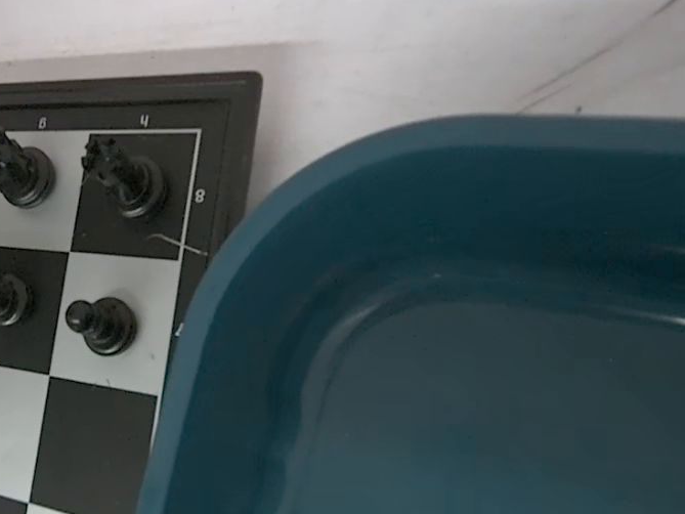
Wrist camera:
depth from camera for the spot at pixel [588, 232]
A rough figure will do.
It's roughly 7 inches from the lens.
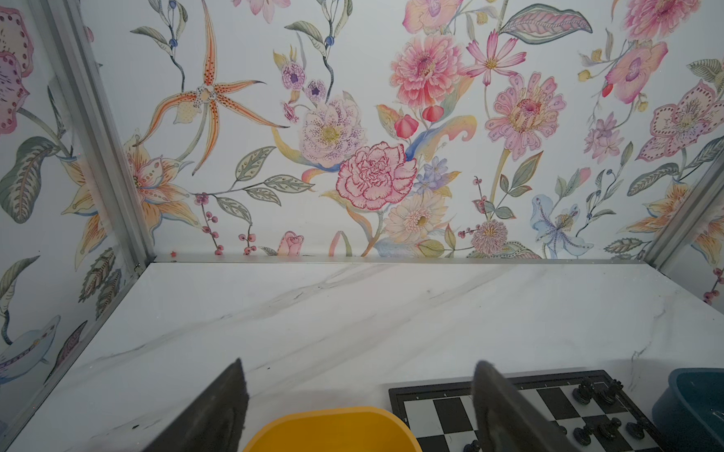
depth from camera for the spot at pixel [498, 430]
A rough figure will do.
It's roughly 3 inches from the lens.
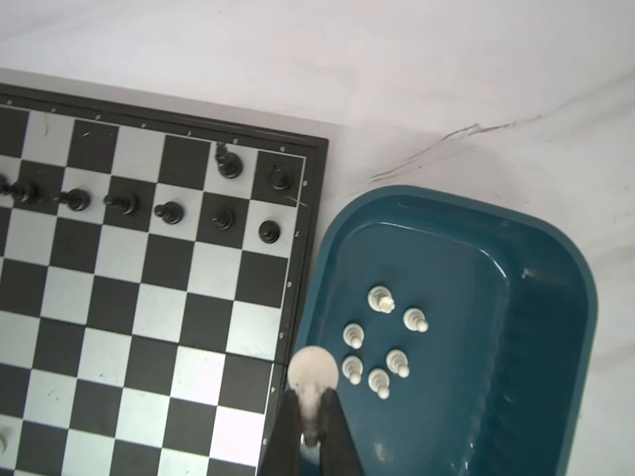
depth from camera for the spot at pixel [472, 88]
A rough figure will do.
It's roughly 10 inches from the lens.
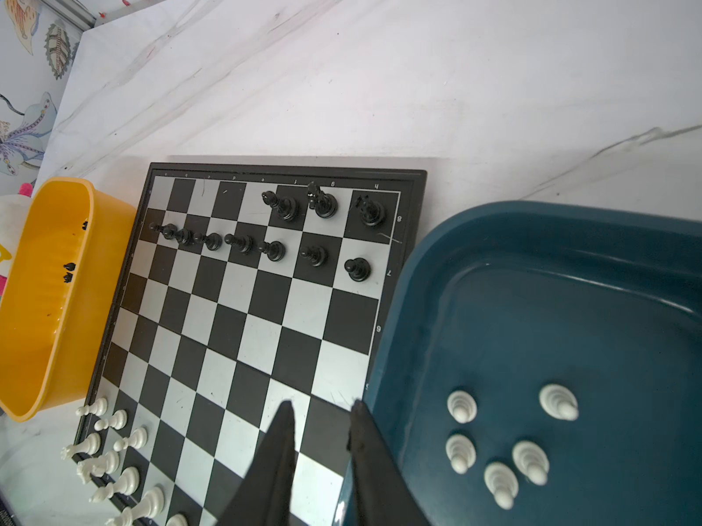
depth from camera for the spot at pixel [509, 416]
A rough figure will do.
It's roughly 7 inches from the lens.
